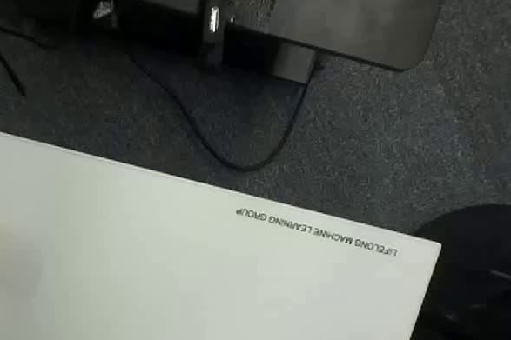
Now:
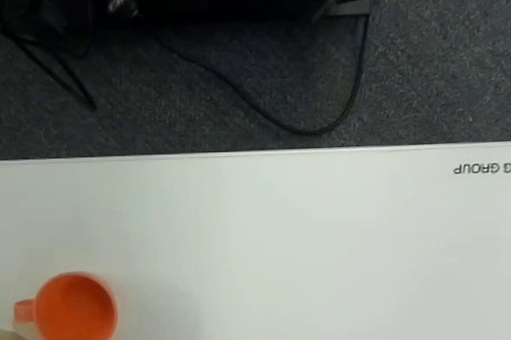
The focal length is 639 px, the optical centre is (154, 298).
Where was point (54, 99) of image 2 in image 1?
[31, 76]
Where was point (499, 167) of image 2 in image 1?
[266, 217]
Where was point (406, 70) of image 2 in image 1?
[328, 138]
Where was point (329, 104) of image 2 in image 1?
[259, 148]
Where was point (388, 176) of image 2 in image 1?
[191, 202]
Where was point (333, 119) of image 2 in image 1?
[259, 162]
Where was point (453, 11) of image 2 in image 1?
[377, 102]
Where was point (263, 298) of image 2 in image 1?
[87, 264]
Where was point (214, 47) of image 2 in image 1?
[177, 73]
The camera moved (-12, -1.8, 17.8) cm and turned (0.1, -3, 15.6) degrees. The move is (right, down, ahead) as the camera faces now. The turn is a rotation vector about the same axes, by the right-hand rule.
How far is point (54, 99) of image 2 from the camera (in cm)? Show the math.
Match in image 1: (31, 76)
Lens distortion: small
Without the rotation = (31, 76) rotated by (-0.1, 3, -15.6) degrees = (11, 116)
Shift in x = 11 - 54 = -43 px
Pixels from centre = 11 - 154 = -143 px
Depth = (focal length * move right - pixels from centre * move ahead) / shift = (639 * (-12) - (-143) * 17.8) / (-43) = (-7668 - (-2545.4)) / (-43) = -5122.6 / (-43) = 119.1 cm
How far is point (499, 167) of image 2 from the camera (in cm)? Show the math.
Match in image 1: (266, 217)
Lens distortion: small
Without the rotation = (266, 217) rotated by (-0.1, 3, -15.6) degrees = (274, 185)
Shift in x = 274 - 499 = -225 px
Pixels from centre = 274 - 154 = 120 px
Depth = (focal length * move right - pixels from centre * move ahead) / shift = (639 * (-12) - 120 * 17.8) / (-225) = (-7668 - 2136) / (-225) = -9804 / (-225) = 43.6 cm
